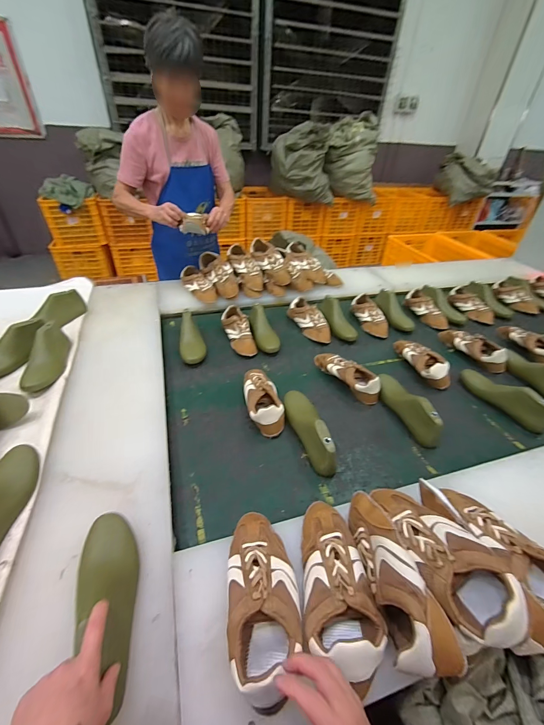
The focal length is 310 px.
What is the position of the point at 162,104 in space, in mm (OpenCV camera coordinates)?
(-407, -955, 1148)

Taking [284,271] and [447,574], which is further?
[284,271]

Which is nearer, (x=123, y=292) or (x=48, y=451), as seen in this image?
(x=48, y=451)

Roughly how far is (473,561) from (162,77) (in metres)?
1.566

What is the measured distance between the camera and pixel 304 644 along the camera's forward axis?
39.7cm

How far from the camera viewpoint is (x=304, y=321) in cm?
113.3

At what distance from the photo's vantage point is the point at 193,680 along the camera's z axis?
39.8cm

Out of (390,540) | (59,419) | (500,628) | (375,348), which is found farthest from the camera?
(375,348)

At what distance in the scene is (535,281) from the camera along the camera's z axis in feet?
5.079

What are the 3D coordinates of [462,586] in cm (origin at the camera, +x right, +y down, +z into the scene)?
(26.2, 31.0, 42.7)

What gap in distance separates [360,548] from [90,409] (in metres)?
0.644

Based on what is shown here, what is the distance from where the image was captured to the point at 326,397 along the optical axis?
876mm

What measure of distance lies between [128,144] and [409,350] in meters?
1.284

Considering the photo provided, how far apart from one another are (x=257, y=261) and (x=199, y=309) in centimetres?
31.7

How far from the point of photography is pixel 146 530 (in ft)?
1.744

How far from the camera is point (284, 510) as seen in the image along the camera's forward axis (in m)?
0.618

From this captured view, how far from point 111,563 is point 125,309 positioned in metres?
0.861

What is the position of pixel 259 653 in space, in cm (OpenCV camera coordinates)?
(-1.6, 38.8, 41.3)

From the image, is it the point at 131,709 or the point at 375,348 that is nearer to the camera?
the point at 131,709

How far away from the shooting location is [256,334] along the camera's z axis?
3.488 ft

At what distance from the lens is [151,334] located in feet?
3.353

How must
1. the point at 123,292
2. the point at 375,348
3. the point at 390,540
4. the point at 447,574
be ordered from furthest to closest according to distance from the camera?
the point at 123,292, the point at 375,348, the point at 390,540, the point at 447,574

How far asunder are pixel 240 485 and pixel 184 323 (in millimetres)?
579
